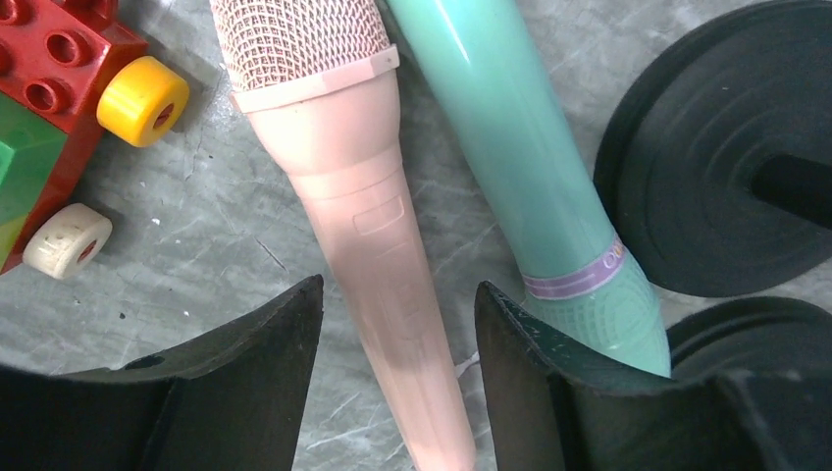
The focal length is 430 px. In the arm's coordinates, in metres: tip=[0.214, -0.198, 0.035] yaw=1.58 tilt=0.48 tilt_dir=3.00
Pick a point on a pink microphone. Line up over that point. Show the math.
Pink microphone: at (378, 246)
Spot straight below the gripper: (397, 287)
Offset right in the image ≈ -0.006 m
Offset up in the image ≈ 0.019 m
Image right, in the arm's axes = (cos(yaw), sin(yaw)) = (cos(1.58), sin(1.58)) = (-0.009, 1.000)
Image up, in the arm's axes = (-sin(yaw), cos(yaw)) = (-1.000, -0.009)
Move = offset right · image right + offset up · image up = -0.006 · (-0.009, 1.000) + 0.019 · (-1.000, -0.009) = (-0.019, -0.006) m
Goal = tip + move = (0.214, -0.198) + (-0.019, -0.006) = (0.195, -0.204) m
Distance to move = √((-0.019)² + (-0.006)²) = 0.01992 m
Lined up before the move (within 0.02 m)? 0.01992 < 0.02, so yes
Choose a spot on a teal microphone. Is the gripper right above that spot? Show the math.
Teal microphone: at (520, 167)
Spot straight below the gripper: (397, 287)
Offset right in the image ≈ 0.037 m
Offset up in the image ≈ 0.045 m
Image right, in the arm's axes = (cos(yaw), sin(yaw)) = (cos(1.58), sin(1.58)) = (-0.009, 1.000)
Image up, in the arm's axes = (-sin(yaw), cos(yaw)) = (-1.000, -0.009)
Move = offset right · image right + offset up · image up = 0.037 · (-0.009, 1.000) + 0.045 · (-1.000, -0.009) = (-0.045, 0.037) m
Goal = tip + move = (0.214, -0.198) + (-0.045, 0.037) = (0.169, -0.161) m
Distance to move = √((-0.045)² + 0.037²) = 0.058 m
Lined up (within 0.02 m)? 0.058 ≥ 0.02, so no
